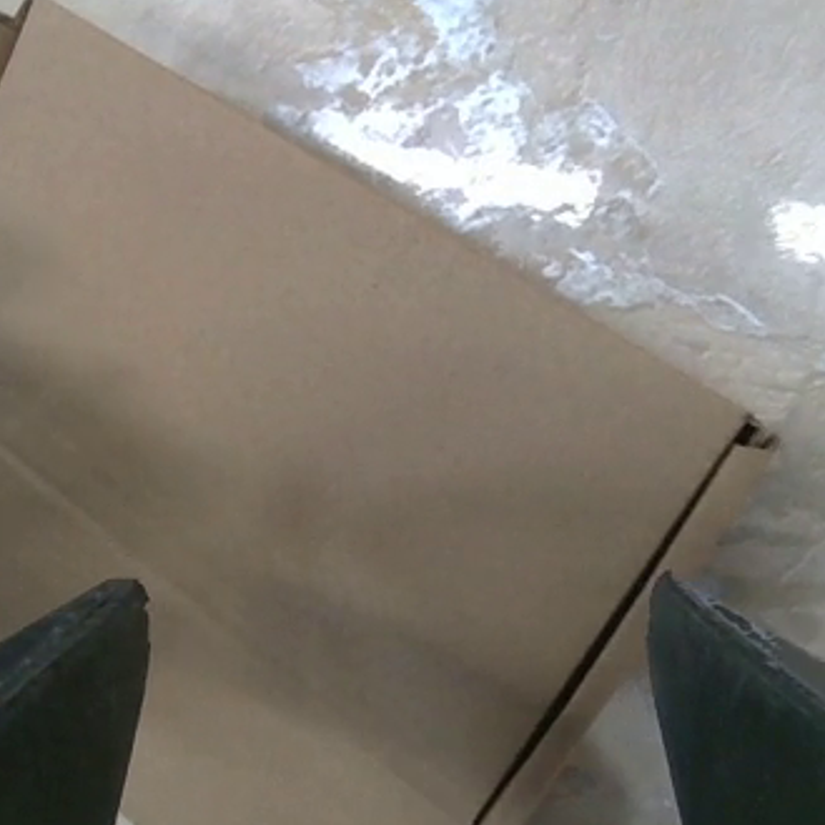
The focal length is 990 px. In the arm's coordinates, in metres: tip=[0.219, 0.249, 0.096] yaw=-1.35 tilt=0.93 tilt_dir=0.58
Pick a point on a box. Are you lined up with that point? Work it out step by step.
Box: pixel (397, 490)
Going straight down, the gripper lands at: (469, 577)
Error right in the image: about -0.014 m
Error up in the image: about 0.015 m
Image right, in the arm's axes = (cos(yaw), sin(yaw)) = (cos(-1.35), sin(-1.35)) = (0.219, -0.976)
Image up, in the arm's axes = (-sin(yaw), cos(yaw)) = (0.976, 0.219)
Move = error right * image right + error up * image up = -0.014 * (0.219, -0.976) + 0.015 * (0.976, 0.219) = (0.012, 0.017) m
New position = tip + move = (0.219, 0.249) + (0.012, 0.017) = (0.231, 0.266) m
Distance to move = sqrt(0.012^2 + 0.017^2) = 0.021 m
Lined up (within 0.02 m)? 0.021 >= 0.02, so no
